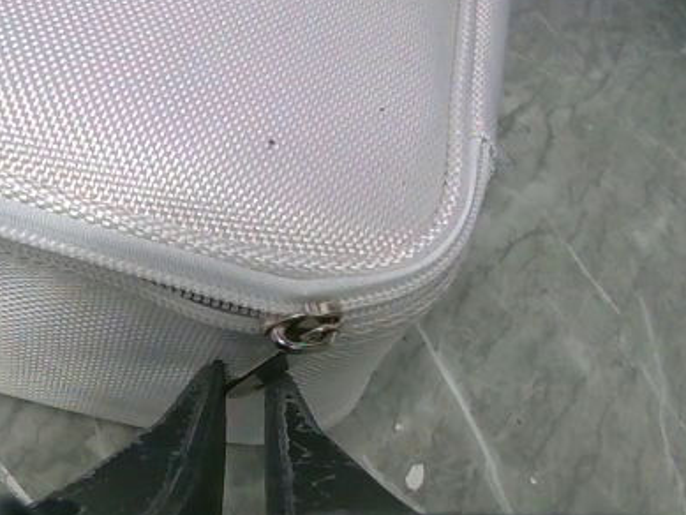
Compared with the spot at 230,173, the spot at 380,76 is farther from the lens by 0.03 m.
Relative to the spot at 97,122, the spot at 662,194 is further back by 0.18 m.
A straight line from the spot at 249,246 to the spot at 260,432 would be 0.03 m long.
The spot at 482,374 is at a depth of 0.23 m.
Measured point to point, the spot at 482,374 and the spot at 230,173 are 0.13 m apart.
